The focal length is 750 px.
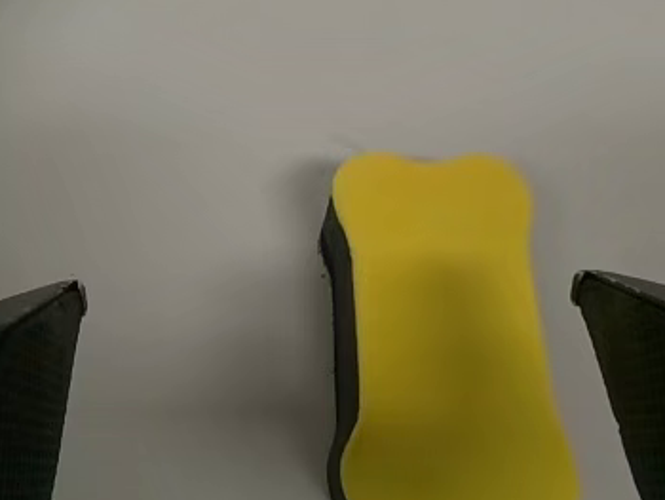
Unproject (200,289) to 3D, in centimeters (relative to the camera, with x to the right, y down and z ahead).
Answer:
(-2.8, 0.8, 15.4)

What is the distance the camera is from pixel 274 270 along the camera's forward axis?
15.9 cm

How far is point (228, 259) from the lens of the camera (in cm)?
15.8

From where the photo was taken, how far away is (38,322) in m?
0.084

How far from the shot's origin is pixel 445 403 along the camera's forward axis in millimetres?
133

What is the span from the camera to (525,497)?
128 millimetres

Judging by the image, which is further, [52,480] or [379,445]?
[379,445]

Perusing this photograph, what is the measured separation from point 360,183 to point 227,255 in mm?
33

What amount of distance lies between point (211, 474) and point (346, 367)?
32mm

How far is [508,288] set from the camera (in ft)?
0.474

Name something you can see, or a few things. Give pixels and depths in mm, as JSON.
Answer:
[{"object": "yellow eraser", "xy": [449, 343], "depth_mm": 138}]

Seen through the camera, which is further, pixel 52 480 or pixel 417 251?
pixel 417 251

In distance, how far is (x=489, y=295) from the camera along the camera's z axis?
0.143 m

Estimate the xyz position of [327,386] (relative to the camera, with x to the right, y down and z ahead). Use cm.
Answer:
(-0.1, 2.7, 15.1)

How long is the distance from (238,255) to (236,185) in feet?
0.054

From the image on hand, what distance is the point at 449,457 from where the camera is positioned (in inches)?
5.07

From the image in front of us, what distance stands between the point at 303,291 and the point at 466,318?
36 mm
